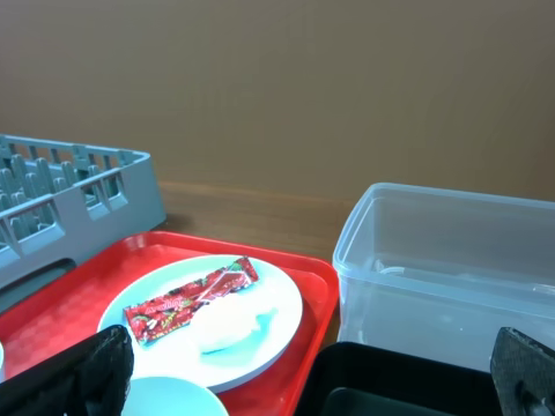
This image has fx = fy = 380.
Operator: How much more must the gripper move forward for its fingers to be level with the red snack wrapper? Give it in centimeters.
Robot: approx. 21.2 cm
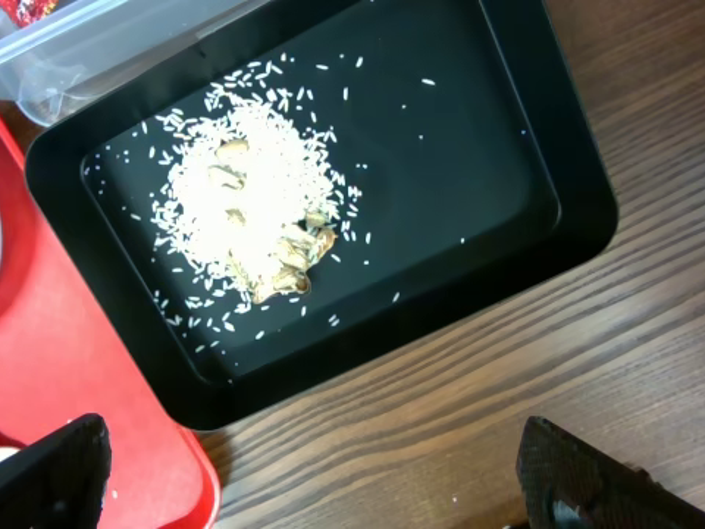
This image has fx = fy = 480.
Operator: How much more must the gripper move forward for its fingers to be level with the red tray at (38,368)? Give it in centimeters.
Robot: approx. 17.9 cm
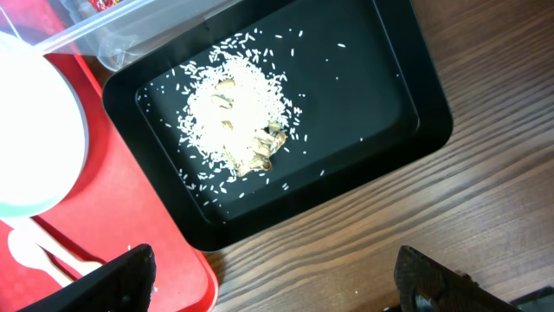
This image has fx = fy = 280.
Operator: How much more must the gripper move forward for its fingers to be level with the spoon at (29,255)? Give it in centimeters.
Robot: approx. 16.7 cm
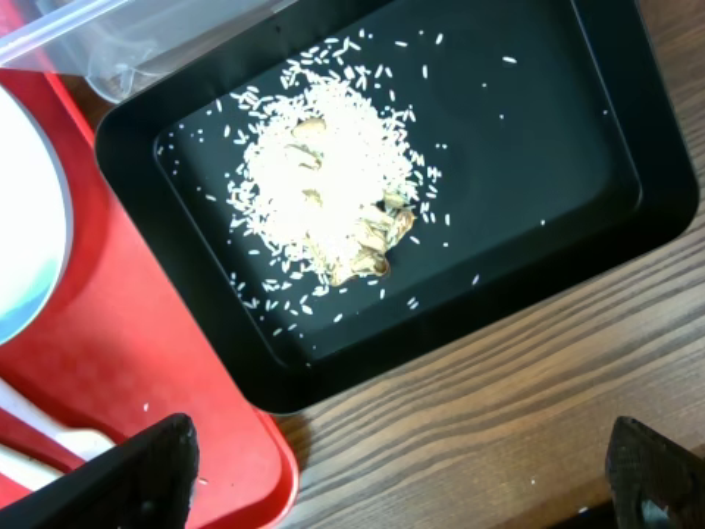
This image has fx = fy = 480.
Operator: How much more must the gripper move forward for its fingers to be level with the black tray at (567,185)? Give it in centimeters.
Robot: approx. 19.9 cm
